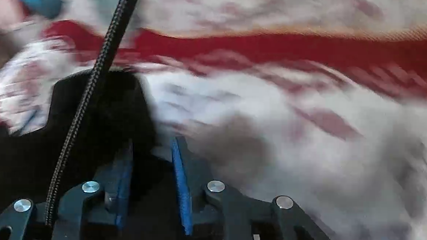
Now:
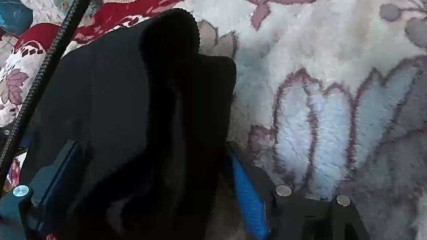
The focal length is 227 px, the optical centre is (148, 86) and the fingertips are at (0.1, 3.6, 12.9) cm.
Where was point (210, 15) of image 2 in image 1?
[250, 108]
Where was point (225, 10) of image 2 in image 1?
[264, 108]
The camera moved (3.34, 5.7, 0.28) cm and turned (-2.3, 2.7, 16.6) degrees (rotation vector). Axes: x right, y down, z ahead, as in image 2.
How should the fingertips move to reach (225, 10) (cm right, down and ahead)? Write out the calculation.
Same point in image 1: (264, 108)
Lens distortion: too large to triangulate
Depth ≈ 21.1 cm
Right of the camera ≈ 7.9 cm
Down from the camera ≈ -7.7 cm
Offset = (right, down, depth) - fingertips = (7.9, -7.7, 21.1) - (0.1, 3.6, 12.9) = (7.8, -11.3, 8.2) cm
Between the fingers? no
